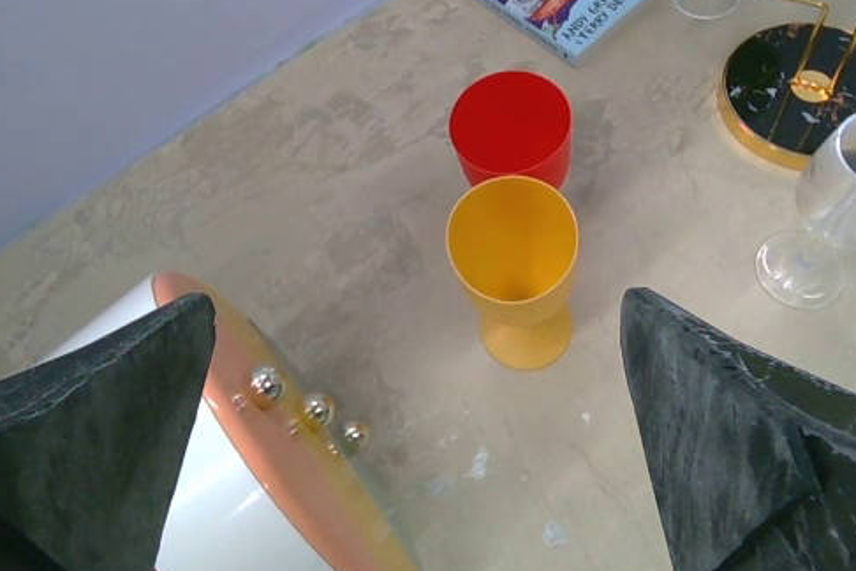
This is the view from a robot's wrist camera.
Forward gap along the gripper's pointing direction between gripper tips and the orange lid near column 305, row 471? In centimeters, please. approx. 4.2 centimeters
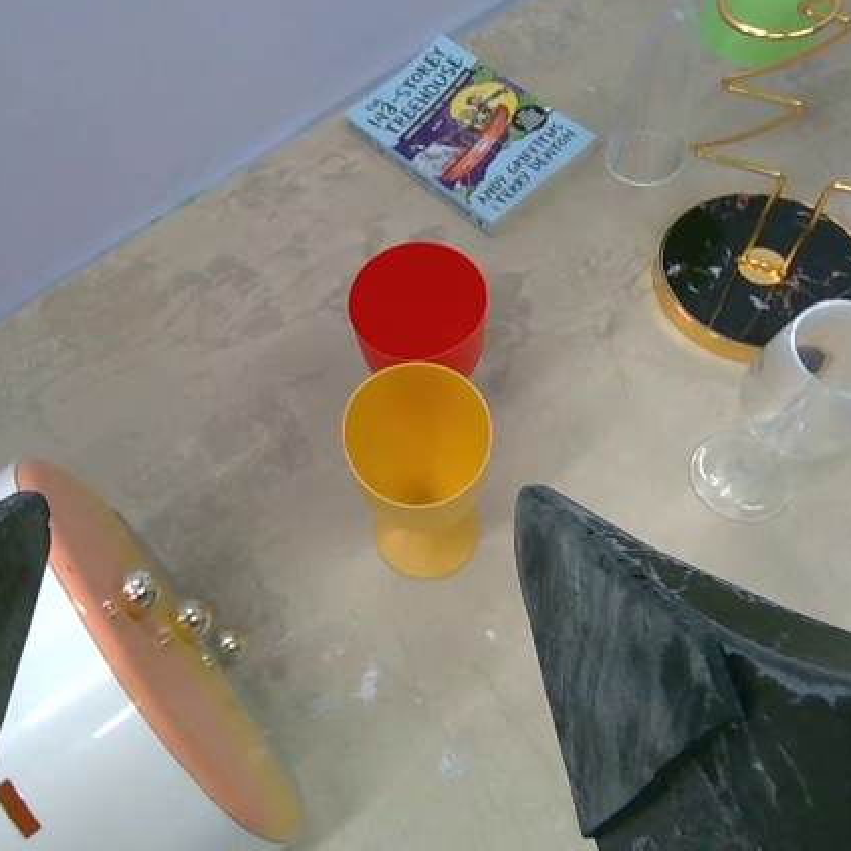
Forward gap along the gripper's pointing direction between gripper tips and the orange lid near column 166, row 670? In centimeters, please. approx. 5.3 centimeters
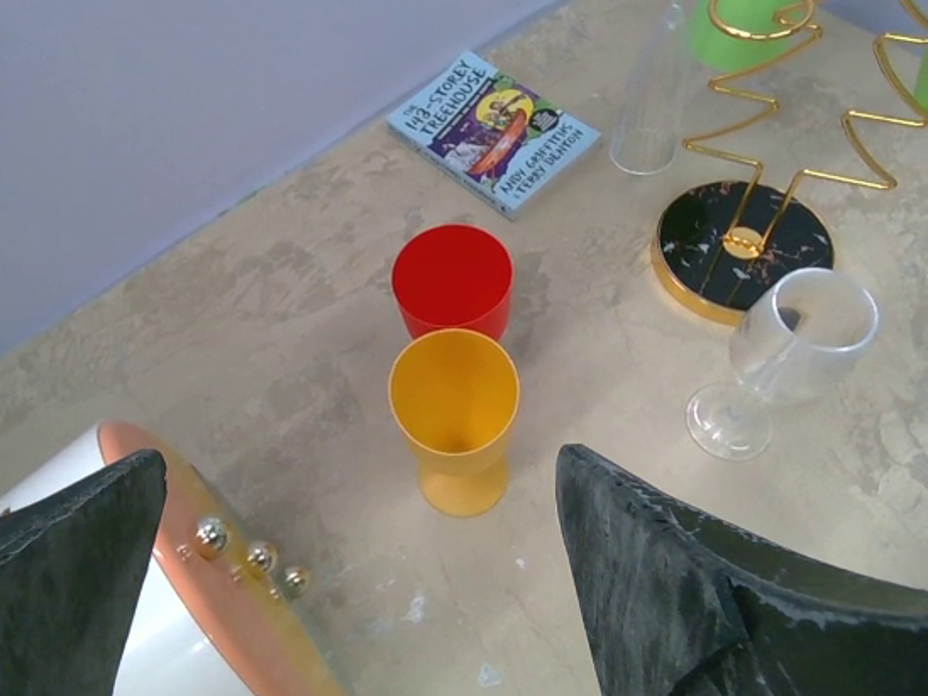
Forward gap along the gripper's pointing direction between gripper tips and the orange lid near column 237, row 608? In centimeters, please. approx. 4.1 centimeters
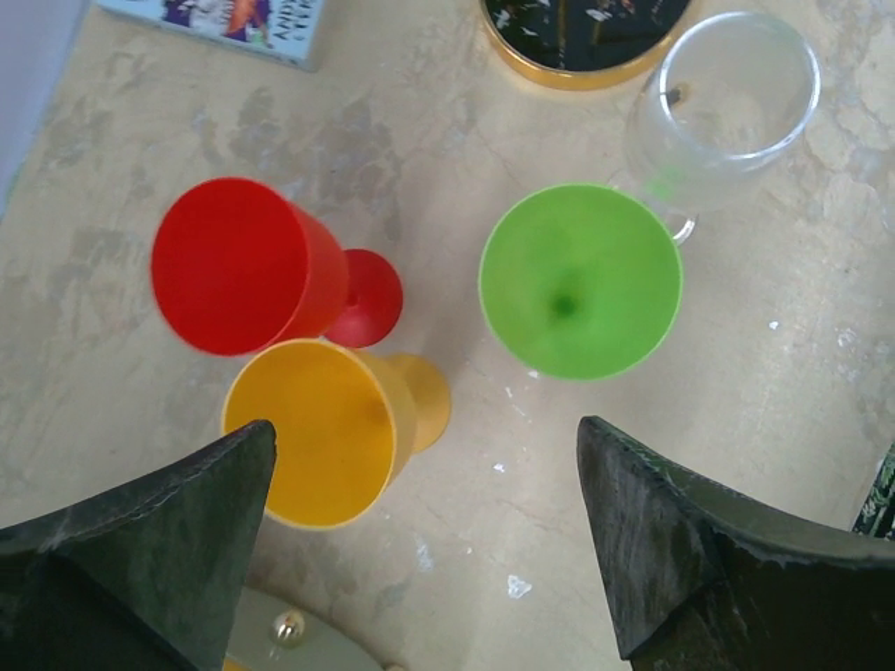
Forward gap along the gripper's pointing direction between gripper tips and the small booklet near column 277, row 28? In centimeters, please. approx. 37.2 centimeters
